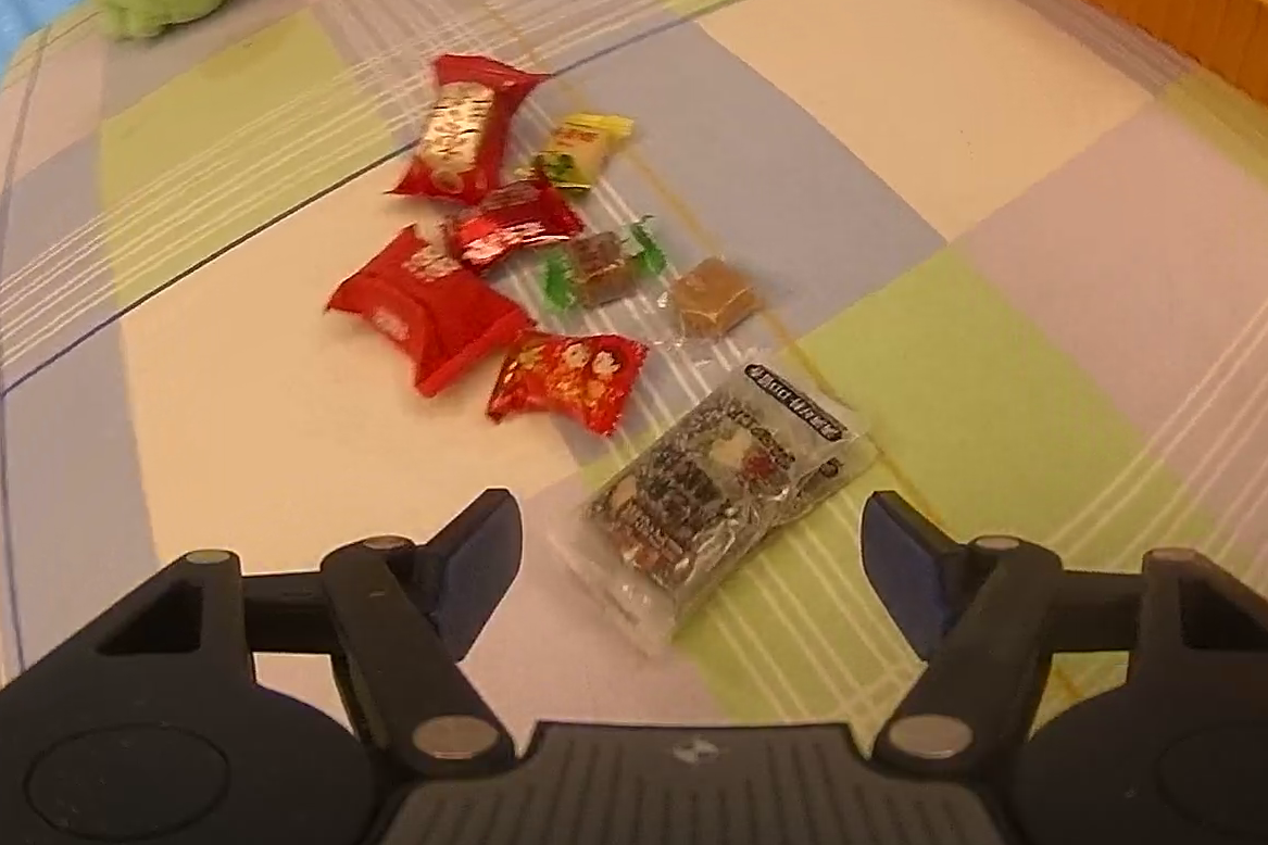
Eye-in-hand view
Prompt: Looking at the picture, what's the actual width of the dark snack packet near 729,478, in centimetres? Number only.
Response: 4.0

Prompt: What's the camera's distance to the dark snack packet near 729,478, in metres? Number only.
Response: 0.209

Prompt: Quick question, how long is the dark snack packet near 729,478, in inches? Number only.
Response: 3.2

